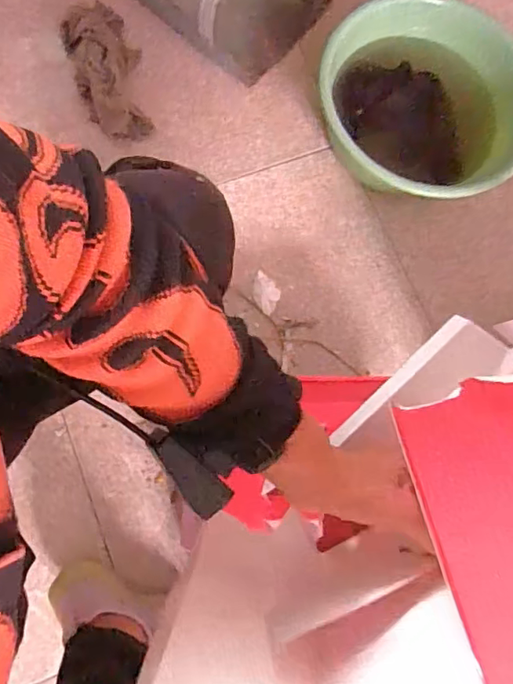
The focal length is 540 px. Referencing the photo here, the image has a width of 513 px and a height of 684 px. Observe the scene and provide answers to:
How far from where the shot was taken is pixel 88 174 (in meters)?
0.263

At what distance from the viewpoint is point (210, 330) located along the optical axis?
32.5 cm

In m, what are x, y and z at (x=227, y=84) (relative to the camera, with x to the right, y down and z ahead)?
(-0.052, -0.443, 0.898)

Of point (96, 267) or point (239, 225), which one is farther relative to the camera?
point (239, 225)

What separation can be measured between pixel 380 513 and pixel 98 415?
19.34 inches

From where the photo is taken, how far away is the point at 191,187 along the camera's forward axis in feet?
1.255

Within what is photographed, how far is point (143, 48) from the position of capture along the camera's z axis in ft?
2.888

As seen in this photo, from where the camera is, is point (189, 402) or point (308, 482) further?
point (308, 482)

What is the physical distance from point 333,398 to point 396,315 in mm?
242

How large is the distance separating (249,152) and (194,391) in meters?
0.663

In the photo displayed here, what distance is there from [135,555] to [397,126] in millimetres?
796

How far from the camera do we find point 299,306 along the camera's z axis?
2.878ft

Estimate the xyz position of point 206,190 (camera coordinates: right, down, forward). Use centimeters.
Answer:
(-3.7, -11.1, 38.6)

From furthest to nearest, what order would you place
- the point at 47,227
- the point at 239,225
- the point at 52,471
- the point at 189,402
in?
the point at 239,225, the point at 52,471, the point at 189,402, the point at 47,227

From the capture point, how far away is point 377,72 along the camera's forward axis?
35.37 inches

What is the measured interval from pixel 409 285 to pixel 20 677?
2.642 ft

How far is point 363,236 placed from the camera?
0.915 m

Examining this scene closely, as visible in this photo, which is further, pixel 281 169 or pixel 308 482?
pixel 281 169

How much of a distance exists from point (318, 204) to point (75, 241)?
27.75 inches

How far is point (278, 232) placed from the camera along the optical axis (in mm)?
886

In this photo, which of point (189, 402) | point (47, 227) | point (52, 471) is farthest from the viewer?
point (52, 471)

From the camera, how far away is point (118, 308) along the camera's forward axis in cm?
28.7

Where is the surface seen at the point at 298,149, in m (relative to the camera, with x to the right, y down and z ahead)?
(0.068, -0.328, 0.910)
